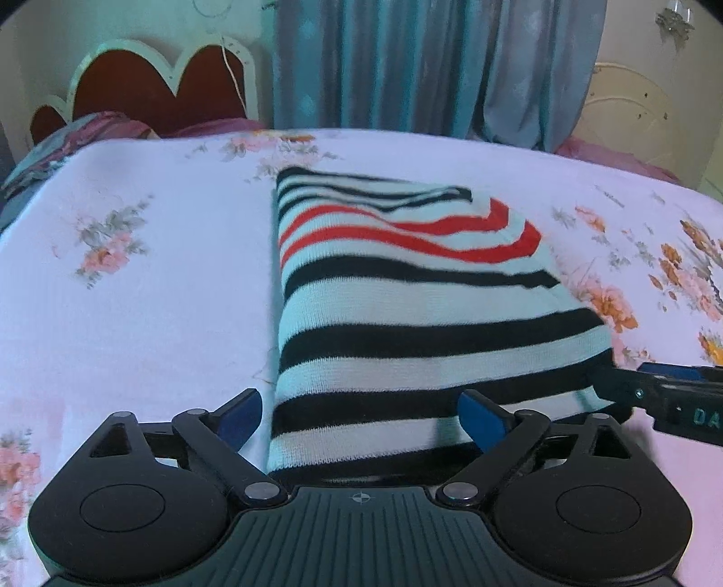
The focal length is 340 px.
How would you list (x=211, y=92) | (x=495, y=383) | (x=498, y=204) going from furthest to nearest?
(x=211, y=92) → (x=498, y=204) → (x=495, y=383)

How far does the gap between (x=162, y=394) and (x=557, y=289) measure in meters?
0.28

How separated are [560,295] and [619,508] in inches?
7.40

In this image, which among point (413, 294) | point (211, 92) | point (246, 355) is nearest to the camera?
point (413, 294)

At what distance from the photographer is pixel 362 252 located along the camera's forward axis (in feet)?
0.66

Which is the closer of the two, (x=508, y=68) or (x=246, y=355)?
(x=246, y=355)

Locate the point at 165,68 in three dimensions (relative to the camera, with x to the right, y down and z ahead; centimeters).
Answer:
(-87.1, -107.2, 101.5)

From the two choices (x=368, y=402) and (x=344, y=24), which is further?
(x=344, y=24)

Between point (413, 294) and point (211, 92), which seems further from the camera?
point (211, 92)

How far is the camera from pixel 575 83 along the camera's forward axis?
43.20 inches

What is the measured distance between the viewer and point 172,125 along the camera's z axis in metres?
1.22

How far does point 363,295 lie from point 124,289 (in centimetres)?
22.9

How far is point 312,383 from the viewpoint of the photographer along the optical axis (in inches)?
5.82

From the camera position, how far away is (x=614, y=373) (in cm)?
14.9

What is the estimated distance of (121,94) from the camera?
1017 mm

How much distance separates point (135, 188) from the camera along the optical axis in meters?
0.34

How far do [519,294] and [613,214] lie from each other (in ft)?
1.33

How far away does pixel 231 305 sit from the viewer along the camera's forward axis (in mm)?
252

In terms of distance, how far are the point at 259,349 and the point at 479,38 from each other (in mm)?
1534

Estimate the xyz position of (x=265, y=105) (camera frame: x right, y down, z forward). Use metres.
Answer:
(-0.427, -0.914, 1.267)

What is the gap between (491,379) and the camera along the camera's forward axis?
16.6 cm

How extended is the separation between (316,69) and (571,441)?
151.4 centimetres

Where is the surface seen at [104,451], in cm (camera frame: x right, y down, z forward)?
(-7.2, 4.0, 6.8)
